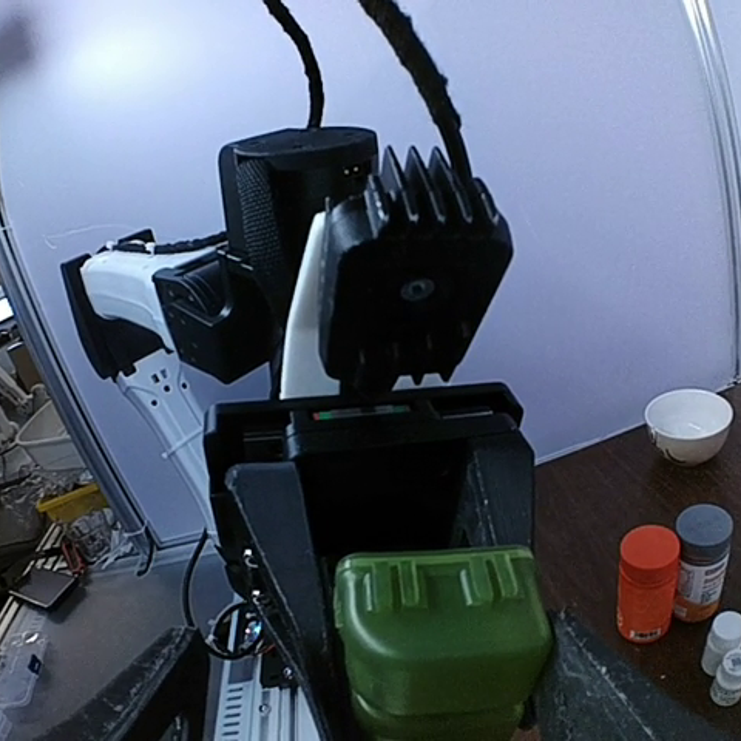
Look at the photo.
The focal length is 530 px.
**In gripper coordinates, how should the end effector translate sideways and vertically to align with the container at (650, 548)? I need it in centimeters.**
right by 23 centimeters / down by 19 centimeters

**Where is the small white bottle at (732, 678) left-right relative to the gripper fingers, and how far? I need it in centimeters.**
right by 28 centimeters

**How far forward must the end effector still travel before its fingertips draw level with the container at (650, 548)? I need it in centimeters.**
21 centimeters

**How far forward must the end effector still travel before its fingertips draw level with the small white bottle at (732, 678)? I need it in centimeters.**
10 centimeters

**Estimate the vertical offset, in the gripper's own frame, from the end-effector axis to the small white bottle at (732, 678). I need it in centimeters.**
down by 24 centimeters

